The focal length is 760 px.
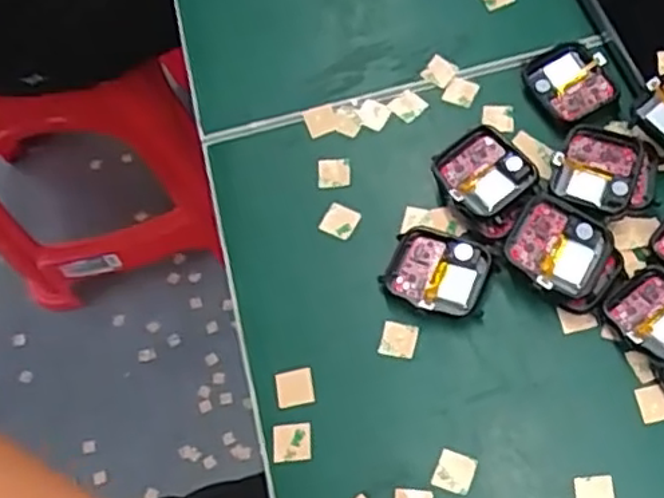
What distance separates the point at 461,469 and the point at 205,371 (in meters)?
0.837

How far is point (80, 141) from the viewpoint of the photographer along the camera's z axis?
4.141 feet

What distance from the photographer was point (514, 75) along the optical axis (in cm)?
38.6

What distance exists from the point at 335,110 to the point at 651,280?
0.176 meters

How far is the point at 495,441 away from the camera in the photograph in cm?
30.8

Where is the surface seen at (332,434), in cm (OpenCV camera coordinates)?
(0.1, 7.9, 32.5)

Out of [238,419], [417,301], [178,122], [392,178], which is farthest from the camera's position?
[238,419]

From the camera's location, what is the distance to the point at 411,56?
0.397m

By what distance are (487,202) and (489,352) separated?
0.224 ft

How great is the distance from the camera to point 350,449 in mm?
320

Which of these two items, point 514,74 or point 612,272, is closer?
point 612,272

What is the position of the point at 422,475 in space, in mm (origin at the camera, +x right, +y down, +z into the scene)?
(37, 94, 308)

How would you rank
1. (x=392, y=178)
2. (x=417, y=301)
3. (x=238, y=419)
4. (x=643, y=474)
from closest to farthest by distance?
(x=643, y=474)
(x=417, y=301)
(x=392, y=178)
(x=238, y=419)

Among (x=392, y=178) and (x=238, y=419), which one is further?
(x=238, y=419)

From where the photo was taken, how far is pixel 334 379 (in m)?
0.335

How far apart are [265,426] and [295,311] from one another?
5.2cm

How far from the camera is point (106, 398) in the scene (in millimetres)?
1130

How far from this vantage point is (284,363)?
340 mm

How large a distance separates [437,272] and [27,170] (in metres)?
1.113

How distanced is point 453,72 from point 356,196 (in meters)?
0.083

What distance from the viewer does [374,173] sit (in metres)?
0.373

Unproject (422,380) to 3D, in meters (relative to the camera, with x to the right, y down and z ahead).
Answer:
(0.039, 0.057, 0.325)

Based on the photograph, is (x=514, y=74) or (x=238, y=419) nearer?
(x=514, y=74)
